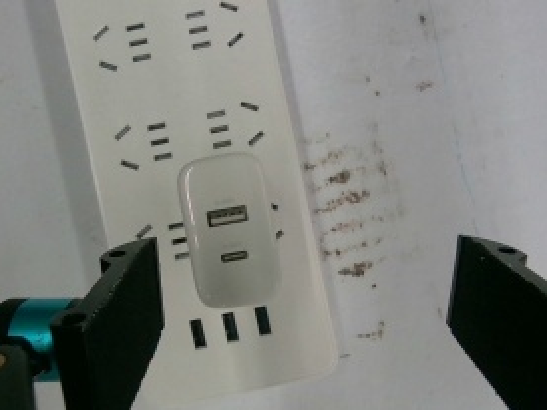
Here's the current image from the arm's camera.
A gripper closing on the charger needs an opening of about 1.4 inches.
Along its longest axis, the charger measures 2.5 inches.
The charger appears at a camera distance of 7.2 inches.
